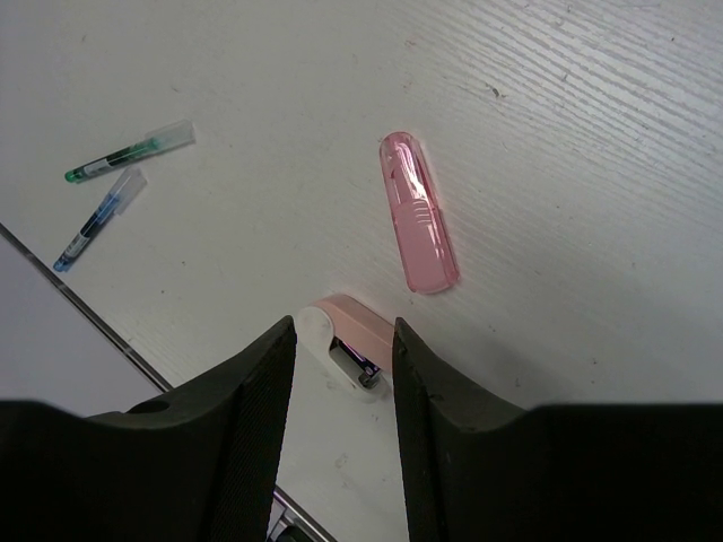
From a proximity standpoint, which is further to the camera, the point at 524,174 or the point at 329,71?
the point at 329,71

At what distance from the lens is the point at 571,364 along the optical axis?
21.7 cm

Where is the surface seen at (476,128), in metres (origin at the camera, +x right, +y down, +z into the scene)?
(0.057, -0.074, 0.218)

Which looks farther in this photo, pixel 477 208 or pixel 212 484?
pixel 477 208

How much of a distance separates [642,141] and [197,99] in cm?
26.0

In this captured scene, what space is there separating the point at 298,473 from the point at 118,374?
0.19 m

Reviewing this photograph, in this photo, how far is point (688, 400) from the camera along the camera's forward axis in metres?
0.20

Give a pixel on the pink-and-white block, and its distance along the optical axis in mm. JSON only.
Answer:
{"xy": [354, 328], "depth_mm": 242}

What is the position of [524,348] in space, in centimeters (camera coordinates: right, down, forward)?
(8.3, 3.6, 22.6)

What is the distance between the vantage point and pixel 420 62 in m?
0.23

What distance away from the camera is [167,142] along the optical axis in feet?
1.02

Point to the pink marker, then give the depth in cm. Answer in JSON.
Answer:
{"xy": [416, 227], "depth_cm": 22.9}

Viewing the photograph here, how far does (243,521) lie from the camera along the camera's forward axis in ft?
0.27

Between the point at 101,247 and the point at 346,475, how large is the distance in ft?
0.88

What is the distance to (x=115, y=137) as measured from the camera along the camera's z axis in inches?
13.15

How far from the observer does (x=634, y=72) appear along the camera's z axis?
186 millimetres

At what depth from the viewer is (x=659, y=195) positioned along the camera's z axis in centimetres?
18.9

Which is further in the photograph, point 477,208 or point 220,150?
point 220,150

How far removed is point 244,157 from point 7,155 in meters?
0.28
